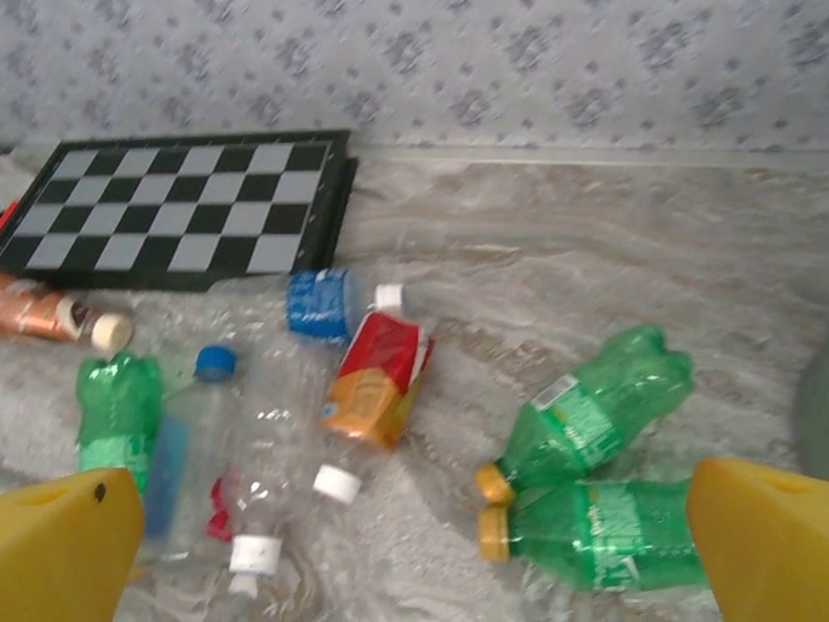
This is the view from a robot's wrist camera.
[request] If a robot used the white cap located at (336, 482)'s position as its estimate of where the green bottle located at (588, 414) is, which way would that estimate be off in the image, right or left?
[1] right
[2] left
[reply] 2
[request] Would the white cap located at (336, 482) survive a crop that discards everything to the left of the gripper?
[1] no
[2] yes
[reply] 1
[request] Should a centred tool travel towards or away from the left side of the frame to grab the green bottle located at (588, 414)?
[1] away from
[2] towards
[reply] 1
